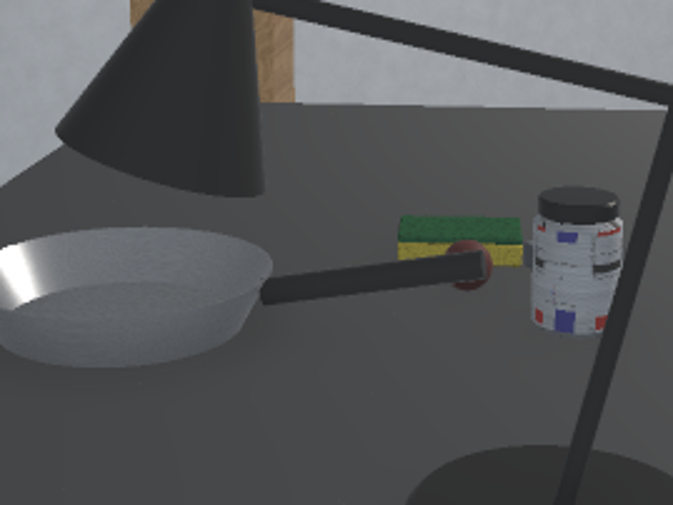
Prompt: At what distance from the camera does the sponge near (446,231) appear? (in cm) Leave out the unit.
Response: 129

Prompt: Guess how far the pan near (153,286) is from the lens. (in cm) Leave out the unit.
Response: 122

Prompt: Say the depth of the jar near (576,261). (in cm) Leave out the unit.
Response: 108

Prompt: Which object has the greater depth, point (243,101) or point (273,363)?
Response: point (273,363)

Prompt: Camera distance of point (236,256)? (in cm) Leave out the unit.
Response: 120

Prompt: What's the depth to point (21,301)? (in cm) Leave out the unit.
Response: 118

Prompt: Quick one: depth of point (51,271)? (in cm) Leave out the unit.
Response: 121

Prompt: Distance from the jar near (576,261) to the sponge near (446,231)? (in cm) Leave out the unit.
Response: 23

